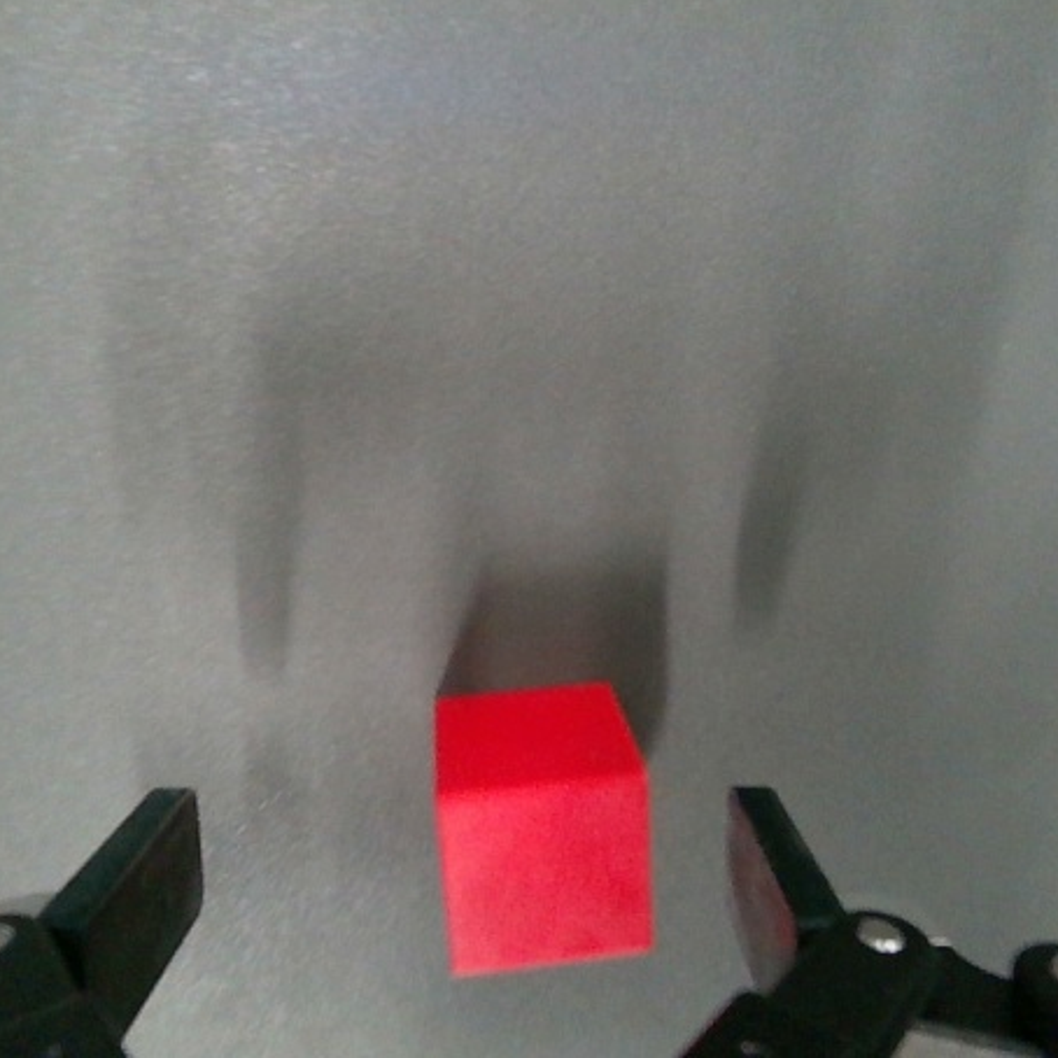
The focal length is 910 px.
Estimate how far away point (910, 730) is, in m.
0.19
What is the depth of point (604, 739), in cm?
15.9
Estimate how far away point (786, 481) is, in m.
0.17
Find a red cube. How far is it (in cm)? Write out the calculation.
Pixel: (541, 784)
Opposite edges: (530, 690), (557, 962)
Apparent span = sqrt((557 - 530)^2 + (962 - 690)^2) = 273 px
Real span: about 4.7 cm
Depth = focal length * real span / apparent span = 910 * 4.7 / 273 = 15.7 cm
